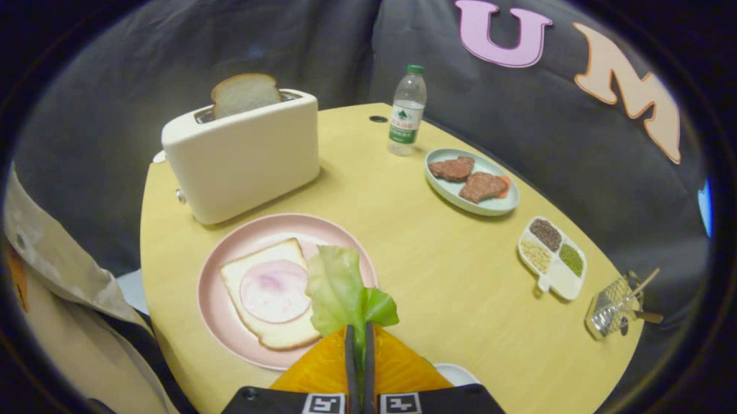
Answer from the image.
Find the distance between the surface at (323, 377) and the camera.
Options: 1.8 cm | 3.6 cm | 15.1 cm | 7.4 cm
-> 7.4 cm
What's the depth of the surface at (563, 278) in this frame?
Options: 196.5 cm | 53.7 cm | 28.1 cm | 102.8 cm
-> 28.1 cm
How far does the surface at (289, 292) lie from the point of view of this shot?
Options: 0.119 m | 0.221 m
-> 0.221 m
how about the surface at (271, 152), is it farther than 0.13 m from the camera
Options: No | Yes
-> Yes
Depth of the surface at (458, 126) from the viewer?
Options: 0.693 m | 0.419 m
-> 0.693 m
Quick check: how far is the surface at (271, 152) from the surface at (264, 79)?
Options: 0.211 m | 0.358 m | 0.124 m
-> 0.124 m
